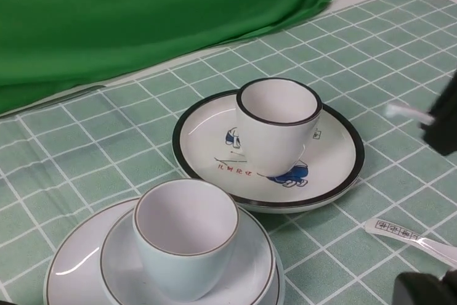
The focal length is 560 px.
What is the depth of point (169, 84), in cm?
66.4
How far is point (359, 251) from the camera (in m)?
0.48
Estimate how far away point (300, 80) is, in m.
0.68
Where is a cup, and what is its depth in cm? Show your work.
Location: (185, 215)
Endpoints: (186, 179), (186, 301)
Size in pixels = 301 − 179 = 122 px
True size ≈ 8.9 cm
Depth = focal length × true size / size in pixels = 560 × 8.9 / 122 = 40.9 cm
